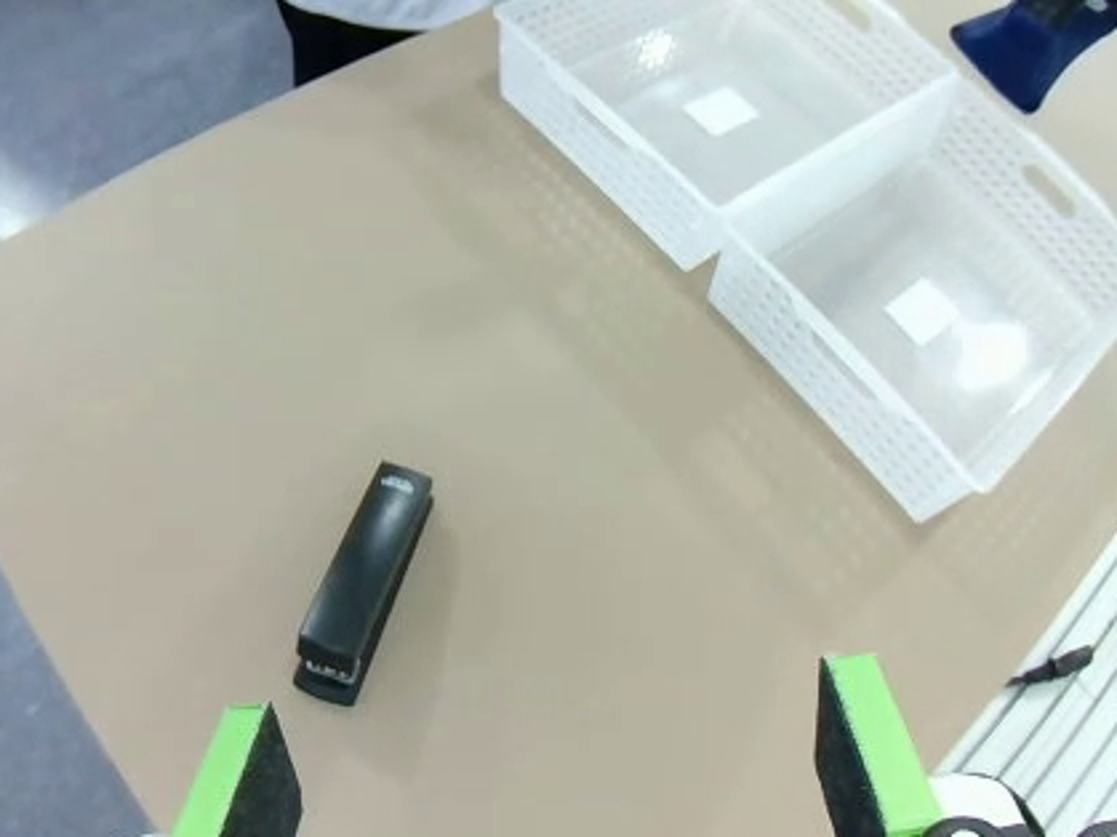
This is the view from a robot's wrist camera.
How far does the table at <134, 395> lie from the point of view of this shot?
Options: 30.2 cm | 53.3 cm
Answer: 53.3 cm
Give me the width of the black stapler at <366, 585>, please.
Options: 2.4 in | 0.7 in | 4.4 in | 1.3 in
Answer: 1.3 in
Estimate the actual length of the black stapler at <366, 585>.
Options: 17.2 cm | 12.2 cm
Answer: 12.2 cm
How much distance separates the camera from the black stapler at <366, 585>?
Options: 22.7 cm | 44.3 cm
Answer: 44.3 cm
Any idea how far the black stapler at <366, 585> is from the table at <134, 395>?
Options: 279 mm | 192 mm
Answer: 192 mm
